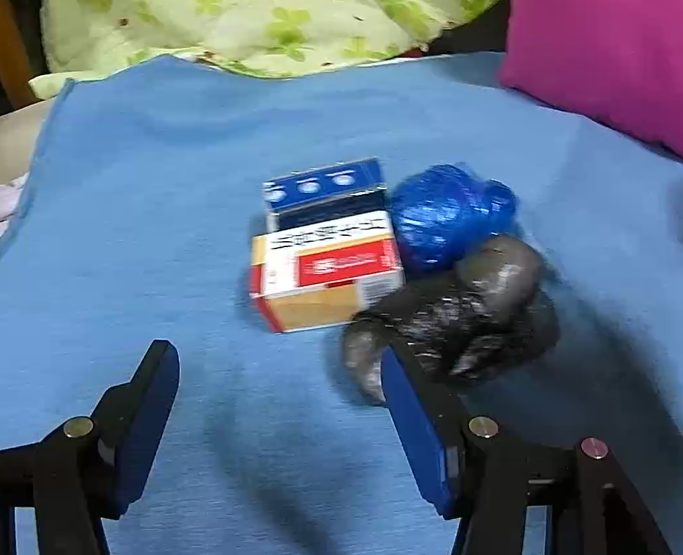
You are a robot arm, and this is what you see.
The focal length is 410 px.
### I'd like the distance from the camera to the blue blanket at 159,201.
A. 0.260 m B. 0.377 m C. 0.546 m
B. 0.377 m

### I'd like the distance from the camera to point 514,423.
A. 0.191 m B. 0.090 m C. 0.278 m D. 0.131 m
A. 0.191 m

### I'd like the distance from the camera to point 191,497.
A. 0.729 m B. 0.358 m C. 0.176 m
C. 0.176 m

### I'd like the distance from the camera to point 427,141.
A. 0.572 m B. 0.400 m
B. 0.400 m

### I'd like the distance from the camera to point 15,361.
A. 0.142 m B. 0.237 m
B. 0.237 m

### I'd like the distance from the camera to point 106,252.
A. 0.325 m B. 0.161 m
A. 0.325 m

